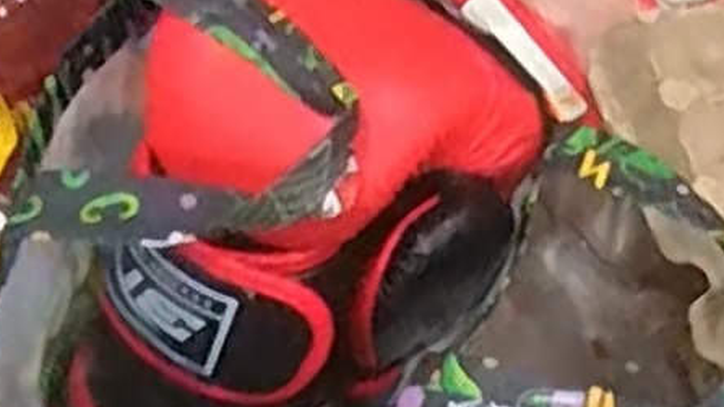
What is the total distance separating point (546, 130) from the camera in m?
0.500

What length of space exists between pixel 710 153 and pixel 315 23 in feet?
0.673

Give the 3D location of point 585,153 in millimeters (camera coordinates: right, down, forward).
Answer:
(83, -19, 470)

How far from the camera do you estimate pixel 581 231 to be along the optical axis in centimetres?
73.8

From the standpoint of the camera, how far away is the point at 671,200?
442 mm

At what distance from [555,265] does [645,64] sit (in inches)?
7.14

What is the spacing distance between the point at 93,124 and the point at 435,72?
0.519 ft

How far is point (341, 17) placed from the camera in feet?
1.649

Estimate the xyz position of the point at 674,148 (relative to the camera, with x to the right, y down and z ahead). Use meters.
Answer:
(0.141, -0.025, 0.567)

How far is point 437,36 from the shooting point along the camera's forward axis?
1.634 ft

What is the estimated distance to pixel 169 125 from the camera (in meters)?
0.482

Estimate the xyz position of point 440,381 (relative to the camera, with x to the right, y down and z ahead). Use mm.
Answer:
(27, 60, 422)

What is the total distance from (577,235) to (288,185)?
37.2cm

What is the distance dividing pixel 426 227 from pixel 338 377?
0.105 meters

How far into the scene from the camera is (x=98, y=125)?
55.5cm

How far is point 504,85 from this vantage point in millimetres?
484

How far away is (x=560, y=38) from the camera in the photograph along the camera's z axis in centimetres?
66.8

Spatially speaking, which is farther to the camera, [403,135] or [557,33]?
[557,33]

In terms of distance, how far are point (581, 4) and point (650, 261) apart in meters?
0.163
